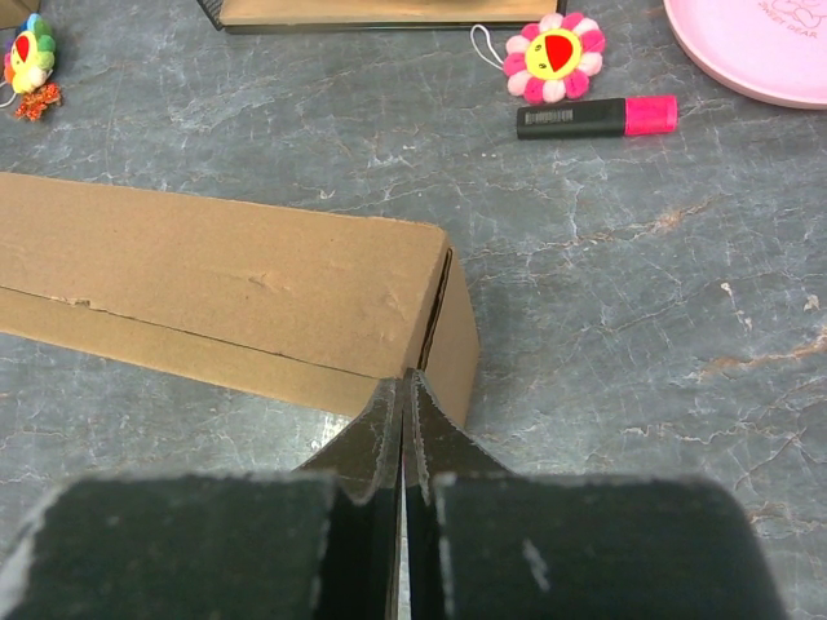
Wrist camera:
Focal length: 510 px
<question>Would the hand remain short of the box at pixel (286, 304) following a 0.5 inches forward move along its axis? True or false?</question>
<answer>True.</answer>
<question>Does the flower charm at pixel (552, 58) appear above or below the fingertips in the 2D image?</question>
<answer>Above.</answer>
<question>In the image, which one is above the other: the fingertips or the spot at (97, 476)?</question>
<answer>The fingertips.</answer>
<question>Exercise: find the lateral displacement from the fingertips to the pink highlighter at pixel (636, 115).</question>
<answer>Right: 6.1 inches.</answer>
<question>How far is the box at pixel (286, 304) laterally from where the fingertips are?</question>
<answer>Left: 1.5 inches.</answer>
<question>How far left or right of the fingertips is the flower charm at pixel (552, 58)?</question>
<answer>Right: 4.1 inches.</answer>
